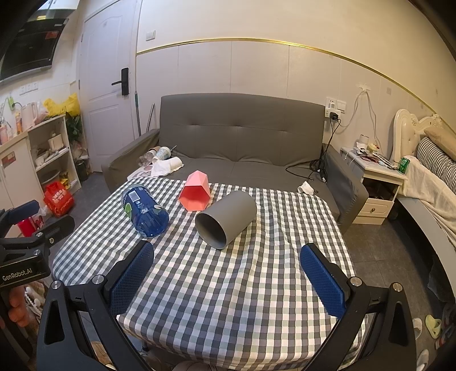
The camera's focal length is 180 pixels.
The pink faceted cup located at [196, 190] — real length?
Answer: I'd say 3.8in.
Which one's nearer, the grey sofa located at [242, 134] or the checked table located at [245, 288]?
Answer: The checked table is closest.
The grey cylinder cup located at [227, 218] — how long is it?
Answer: About 4.6in.
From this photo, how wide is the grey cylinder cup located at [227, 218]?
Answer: I'd put it at 2.6in.
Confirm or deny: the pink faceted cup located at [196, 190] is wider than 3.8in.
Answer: nope
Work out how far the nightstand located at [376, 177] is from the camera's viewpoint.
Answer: Approximately 32.6in.
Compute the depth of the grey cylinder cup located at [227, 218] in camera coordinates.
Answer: Approximately 10.5in.
